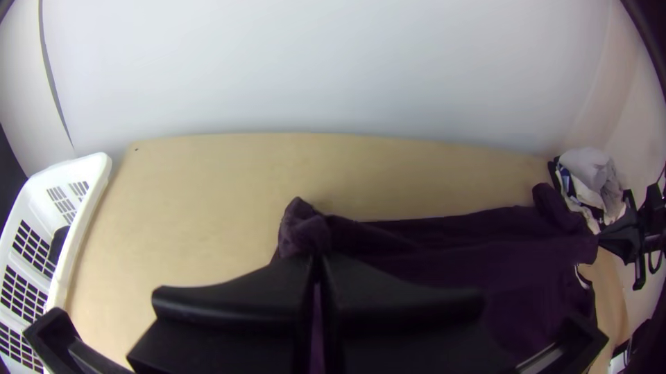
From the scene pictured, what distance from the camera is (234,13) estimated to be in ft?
1.011

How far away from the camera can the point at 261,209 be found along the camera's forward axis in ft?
0.884

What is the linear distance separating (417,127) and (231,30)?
0.458 meters

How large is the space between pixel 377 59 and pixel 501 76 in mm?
352

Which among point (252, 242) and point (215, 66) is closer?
point (252, 242)

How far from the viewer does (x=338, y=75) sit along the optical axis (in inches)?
16.64

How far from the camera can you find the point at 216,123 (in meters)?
0.464

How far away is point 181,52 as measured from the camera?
1.120 feet

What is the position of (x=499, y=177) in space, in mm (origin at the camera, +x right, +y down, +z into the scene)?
(366, -28, 377)

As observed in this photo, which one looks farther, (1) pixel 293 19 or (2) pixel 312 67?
(2) pixel 312 67

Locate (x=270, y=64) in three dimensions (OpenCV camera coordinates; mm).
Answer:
(-84, -235, 392)

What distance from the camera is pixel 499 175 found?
38.3 centimetres

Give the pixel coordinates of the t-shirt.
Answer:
[304, 228]

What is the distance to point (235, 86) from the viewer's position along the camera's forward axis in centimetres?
41.3

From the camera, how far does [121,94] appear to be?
1.196 feet

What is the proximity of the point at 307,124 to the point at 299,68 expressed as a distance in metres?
0.127

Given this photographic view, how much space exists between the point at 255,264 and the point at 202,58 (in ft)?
1.247

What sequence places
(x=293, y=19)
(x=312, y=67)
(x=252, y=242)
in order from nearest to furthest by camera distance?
1. (x=252, y=242)
2. (x=293, y=19)
3. (x=312, y=67)
